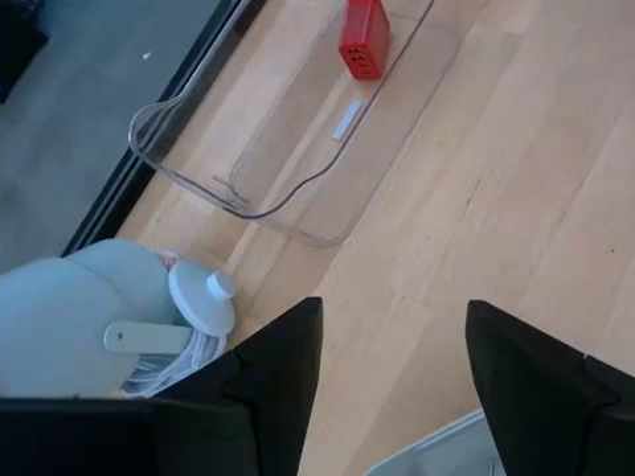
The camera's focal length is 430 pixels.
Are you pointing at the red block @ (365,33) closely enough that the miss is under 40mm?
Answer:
no
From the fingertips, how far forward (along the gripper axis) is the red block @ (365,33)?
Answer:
29.2cm along the approach axis.
